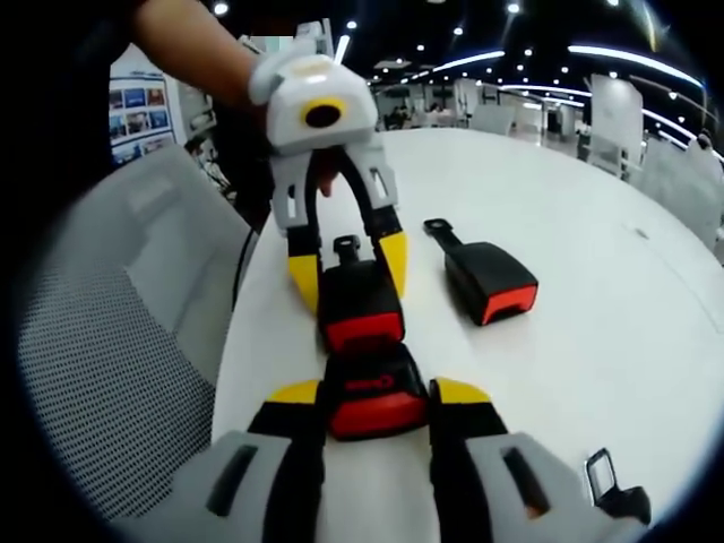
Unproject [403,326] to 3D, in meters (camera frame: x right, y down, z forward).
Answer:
(0.019, 0.029, 0.138)

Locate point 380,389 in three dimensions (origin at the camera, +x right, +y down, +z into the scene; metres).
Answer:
(0.005, 0.052, 0.102)

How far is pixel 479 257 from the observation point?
0.17m

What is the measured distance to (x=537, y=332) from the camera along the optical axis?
13.7cm

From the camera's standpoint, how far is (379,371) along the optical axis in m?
0.11

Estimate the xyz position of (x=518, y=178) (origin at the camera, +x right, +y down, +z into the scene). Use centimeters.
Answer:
(31.3, -21.1, 40.4)

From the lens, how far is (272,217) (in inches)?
14.46

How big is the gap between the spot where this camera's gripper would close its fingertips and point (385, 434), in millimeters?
31

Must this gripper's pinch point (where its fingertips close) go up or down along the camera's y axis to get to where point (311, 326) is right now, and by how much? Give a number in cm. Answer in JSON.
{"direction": "up", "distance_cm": 2.5}

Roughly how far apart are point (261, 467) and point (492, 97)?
6.75 m

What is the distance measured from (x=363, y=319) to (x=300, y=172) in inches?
4.68

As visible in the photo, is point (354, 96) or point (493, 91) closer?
point (354, 96)

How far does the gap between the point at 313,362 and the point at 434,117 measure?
548.5 cm

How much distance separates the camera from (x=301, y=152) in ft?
0.50

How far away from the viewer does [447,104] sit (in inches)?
183.16

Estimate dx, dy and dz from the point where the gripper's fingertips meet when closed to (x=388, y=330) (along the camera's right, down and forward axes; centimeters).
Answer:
(0.6, -3.2, 0.7)

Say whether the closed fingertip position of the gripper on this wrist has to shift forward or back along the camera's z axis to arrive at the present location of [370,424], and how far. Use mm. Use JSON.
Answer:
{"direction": "back", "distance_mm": 30}

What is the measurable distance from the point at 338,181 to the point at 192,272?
360 millimetres

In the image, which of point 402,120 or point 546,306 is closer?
point 546,306

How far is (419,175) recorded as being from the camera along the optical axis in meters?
0.44

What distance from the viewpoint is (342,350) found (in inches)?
5.06

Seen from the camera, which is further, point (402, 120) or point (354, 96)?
point (402, 120)

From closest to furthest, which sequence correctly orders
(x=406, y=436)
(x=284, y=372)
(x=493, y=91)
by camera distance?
(x=406, y=436), (x=284, y=372), (x=493, y=91)

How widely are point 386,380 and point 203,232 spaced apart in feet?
0.83

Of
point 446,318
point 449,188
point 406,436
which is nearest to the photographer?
point 406,436

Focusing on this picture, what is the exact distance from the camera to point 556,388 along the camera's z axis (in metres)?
0.10

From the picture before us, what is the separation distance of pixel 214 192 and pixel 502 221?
1.251ft
